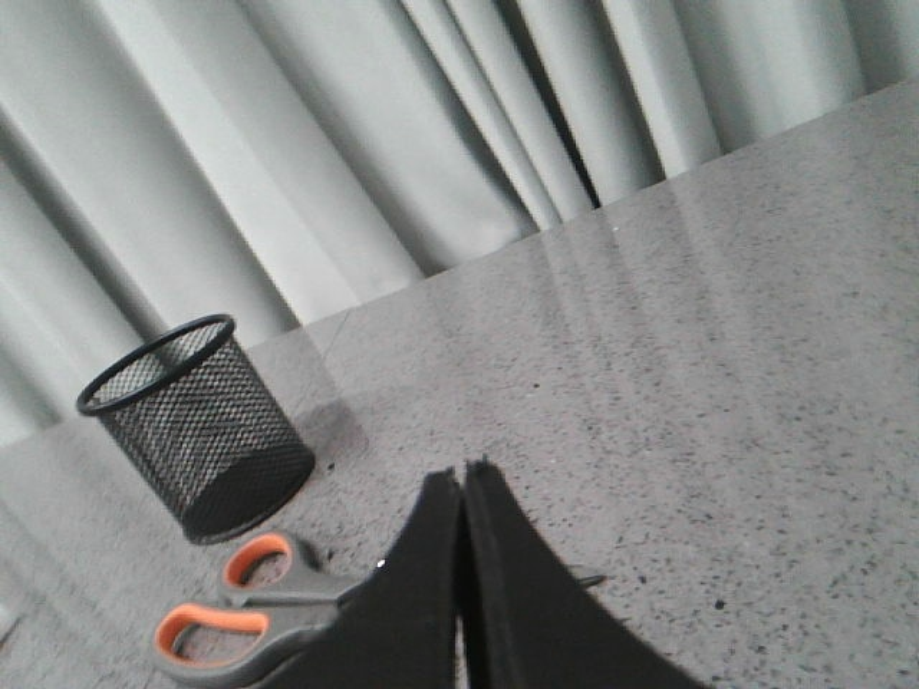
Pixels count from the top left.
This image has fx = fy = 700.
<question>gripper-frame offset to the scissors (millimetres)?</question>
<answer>68 millimetres to the left, 134 millimetres down, 129 millimetres forward</answer>
